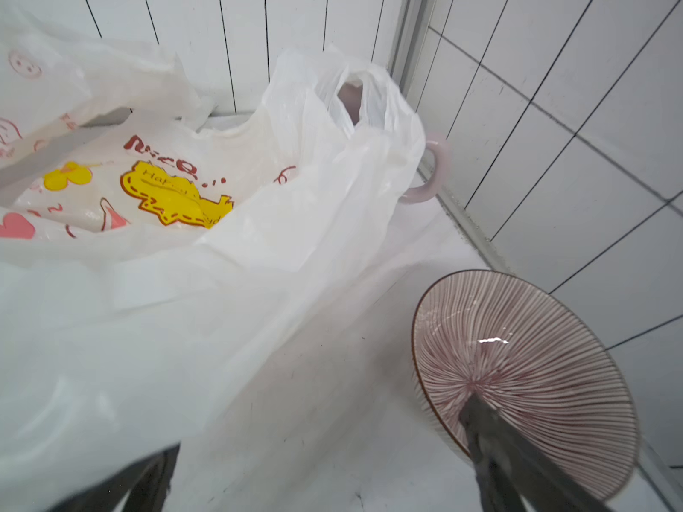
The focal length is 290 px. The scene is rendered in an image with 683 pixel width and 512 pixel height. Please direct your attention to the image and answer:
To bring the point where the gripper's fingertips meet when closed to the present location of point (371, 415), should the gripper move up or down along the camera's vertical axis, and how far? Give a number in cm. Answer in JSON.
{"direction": "down", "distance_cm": 4.5}

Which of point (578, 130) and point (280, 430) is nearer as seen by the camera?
point (280, 430)

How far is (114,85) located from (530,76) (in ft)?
1.139

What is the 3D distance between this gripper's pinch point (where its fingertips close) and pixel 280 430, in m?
0.096

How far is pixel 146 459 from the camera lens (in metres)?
0.074

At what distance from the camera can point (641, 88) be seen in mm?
214

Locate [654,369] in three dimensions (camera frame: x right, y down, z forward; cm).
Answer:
(23.4, 8.0, 23.3)

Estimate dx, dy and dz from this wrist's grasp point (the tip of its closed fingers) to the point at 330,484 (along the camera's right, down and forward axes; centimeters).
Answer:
(-0.1, 6.9, 6.6)

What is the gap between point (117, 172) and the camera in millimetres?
218

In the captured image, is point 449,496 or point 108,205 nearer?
point 449,496

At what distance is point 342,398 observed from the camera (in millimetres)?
189

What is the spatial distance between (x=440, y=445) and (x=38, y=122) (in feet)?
1.043

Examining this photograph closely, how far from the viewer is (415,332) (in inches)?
6.57

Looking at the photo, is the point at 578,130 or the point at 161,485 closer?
the point at 161,485

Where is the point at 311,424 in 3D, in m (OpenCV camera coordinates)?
(-0.019, 0.098, 0.177)

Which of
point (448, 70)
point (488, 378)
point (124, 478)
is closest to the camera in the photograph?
point (124, 478)

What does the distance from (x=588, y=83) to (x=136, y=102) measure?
0.358 meters

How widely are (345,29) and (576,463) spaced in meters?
0.458

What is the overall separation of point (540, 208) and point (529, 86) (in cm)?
10.7

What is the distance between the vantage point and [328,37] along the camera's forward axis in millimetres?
383

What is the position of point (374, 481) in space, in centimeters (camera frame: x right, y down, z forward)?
(1.8, 12.1, 16.7)

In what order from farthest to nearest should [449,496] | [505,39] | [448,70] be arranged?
1. [448,70]
2. [505,39]
3. [449,496]

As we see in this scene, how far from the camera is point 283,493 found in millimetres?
155

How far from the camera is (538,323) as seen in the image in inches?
7.69

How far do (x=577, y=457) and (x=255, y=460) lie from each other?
0.171 m

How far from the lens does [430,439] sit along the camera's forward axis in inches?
7.28

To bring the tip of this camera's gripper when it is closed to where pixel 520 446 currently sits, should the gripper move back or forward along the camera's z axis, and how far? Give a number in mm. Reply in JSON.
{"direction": "back", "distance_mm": 21}
